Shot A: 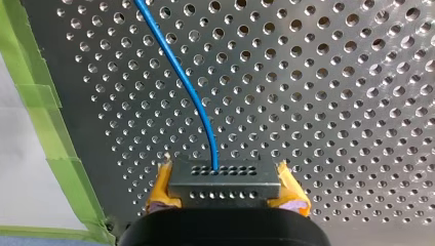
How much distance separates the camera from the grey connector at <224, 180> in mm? 115
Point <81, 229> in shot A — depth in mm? 436
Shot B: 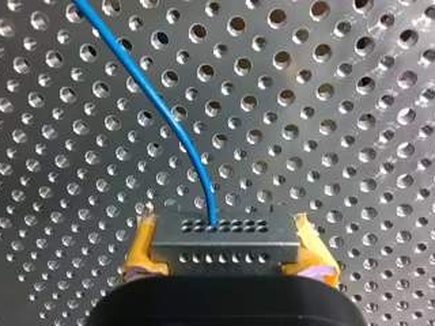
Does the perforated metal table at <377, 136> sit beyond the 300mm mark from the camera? No
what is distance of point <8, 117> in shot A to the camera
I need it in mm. 337
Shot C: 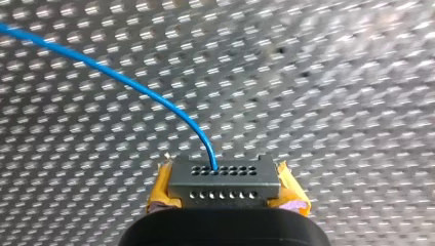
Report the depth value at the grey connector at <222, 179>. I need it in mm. 117
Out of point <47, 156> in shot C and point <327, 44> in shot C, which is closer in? point <327, 44> in shot C
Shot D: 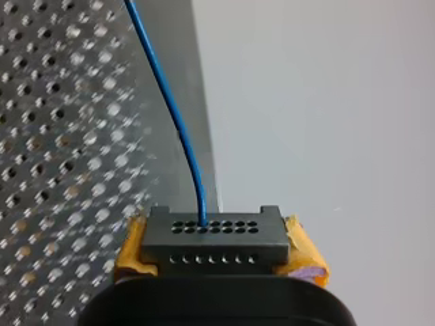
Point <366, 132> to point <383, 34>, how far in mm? 86
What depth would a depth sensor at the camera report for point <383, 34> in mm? 362
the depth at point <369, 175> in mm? 359
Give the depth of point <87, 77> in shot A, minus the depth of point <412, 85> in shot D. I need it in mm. -75
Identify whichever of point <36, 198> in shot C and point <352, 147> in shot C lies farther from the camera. point <36, 198> in shot C
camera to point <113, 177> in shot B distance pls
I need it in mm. 256
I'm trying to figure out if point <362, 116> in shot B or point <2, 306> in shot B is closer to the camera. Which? point <362, 116> in shot B
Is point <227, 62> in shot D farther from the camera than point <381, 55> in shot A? Yes
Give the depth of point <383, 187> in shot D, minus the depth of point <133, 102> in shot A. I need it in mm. 65
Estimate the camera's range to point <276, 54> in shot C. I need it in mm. 239
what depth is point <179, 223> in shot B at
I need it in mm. 123
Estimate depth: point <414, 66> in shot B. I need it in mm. 206
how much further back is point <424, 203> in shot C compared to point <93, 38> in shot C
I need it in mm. 45
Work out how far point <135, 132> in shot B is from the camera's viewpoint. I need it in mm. 243
